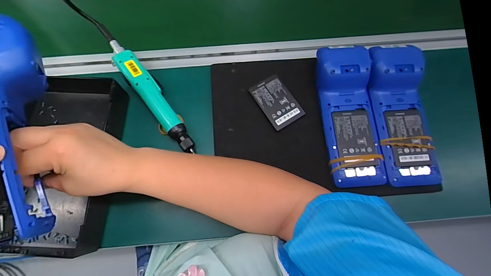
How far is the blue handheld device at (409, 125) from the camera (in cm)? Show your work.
Opposite edges: (392, 46), (412, 186)
True size: about 22.1 cm
Apparent size = sqrt((412 - 392)^2 + (186 - 46)^2) = 141 px
Focal length: about 250 px
Distance = focal length * true size / apparent size = 250 * 22.1 / 141 = 39.2 cm
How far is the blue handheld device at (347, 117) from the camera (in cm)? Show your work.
Opposite edges: (340, 46), (359, 187)
True size: about 21.8 cm
Apparent size = sqrt((359 - 340)^2 + (187 - 46)^2) = 142 px
Distance = focal length * true size / apparent size = 250 * 21.8 / 142 = 38.4 cm
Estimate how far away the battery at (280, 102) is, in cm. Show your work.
Opposite edges: (261, 80), (291, 123)
True size: about 8.6 cm
Apparent size = sqrt((291 - 261)^2 + (123 - 80)^2) = 52 px
Distance = focal length * true size / apparent size = 250 * 8.6 / 52 = 41.3 cm
